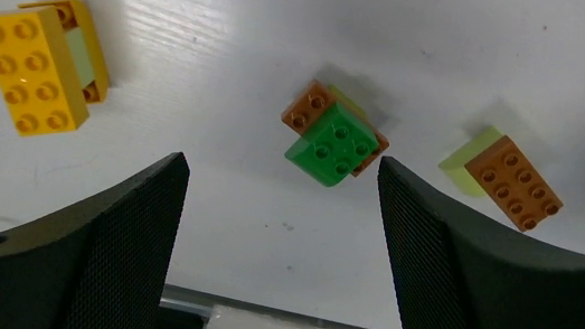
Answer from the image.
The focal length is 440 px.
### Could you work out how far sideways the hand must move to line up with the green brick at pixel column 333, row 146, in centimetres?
Around 2.5 centimetres to the right.

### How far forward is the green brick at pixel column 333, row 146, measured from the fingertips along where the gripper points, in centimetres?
The green brick at pixel column 333, row 146 is 6.3 centimetres ahead.

